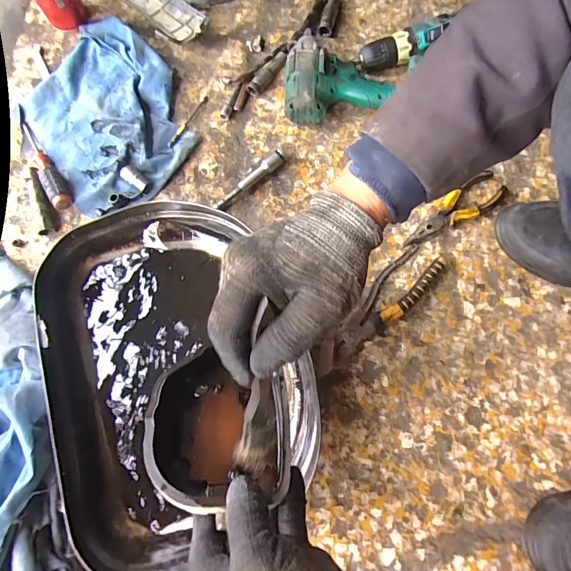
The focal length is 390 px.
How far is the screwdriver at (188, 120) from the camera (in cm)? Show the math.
Edge pixels: (208, 97), (169, 146)
Actual size across the view ≈ 9.0 cm
Size in pixels = √((208 - 169)² + (146 - 97)²) = 63 px
Distance from the camera = focal length · actual size / size in pixels = 390 · 9.0 / 63 = 55.7 cm
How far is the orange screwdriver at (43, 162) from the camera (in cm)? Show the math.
Edge pixels: (19, 106), (69, 208)
Actual size across the view ≈ 15.4 cm
Size in pixels = √((69 - 19)² + (208 - 106)²) = 114 px
Distance from the camera = focal length · actual size / size in pixels = 390 · 15.4 / 114 = 52.7 cm
